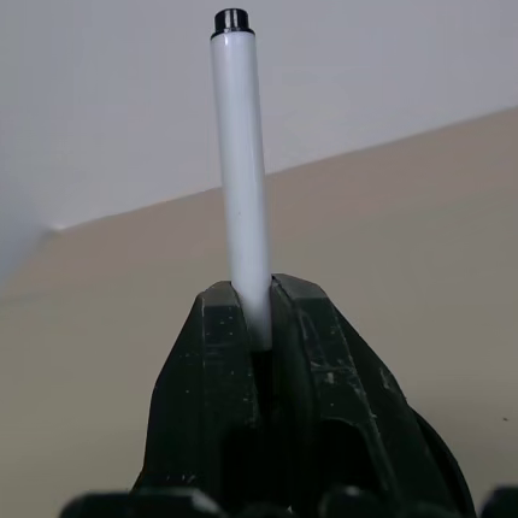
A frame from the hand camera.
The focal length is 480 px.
what depth is the white marker at
Answer: around 0.089 m
How long do you think the white marker is?
Answer: around 0.062 m
